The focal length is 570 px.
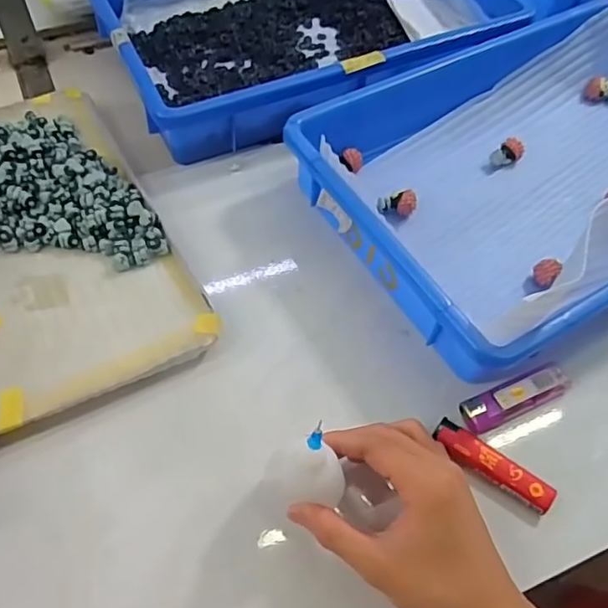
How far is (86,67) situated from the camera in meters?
0.575

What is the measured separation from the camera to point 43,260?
0.420 metres

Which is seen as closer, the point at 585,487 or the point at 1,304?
the point at 585,487

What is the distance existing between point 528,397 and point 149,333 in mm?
256

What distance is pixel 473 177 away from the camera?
1.662ft

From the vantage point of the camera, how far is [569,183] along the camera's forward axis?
51.1cm

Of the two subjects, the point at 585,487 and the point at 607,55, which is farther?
the point at 607,55

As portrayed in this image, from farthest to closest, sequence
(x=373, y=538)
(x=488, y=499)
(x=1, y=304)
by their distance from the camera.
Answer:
(x=1, y=304) → (x=488, y=499) → (x=373, y=538)

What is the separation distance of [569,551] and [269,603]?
0.598ft

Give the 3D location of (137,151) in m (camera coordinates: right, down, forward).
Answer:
(-0.152, -0.137, 0.516)

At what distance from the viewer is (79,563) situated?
305mm

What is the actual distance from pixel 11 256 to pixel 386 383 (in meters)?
0.293

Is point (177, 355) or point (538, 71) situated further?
point (538, 71)

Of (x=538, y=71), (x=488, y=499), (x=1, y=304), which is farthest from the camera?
(x=538, y=71)

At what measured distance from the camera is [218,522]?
0.324 meters

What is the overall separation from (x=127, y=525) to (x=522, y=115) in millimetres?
492

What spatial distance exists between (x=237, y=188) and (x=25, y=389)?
0.230 metres

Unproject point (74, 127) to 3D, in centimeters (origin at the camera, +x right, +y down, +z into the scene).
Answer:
(-20.2, -15.4, 49.8)

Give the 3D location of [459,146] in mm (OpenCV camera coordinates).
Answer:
(138, -140, 528)

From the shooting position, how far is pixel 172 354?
37.1 cm

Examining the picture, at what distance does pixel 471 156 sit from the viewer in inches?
20.47

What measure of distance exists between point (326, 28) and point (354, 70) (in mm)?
156

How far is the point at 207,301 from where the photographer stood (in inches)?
15.58
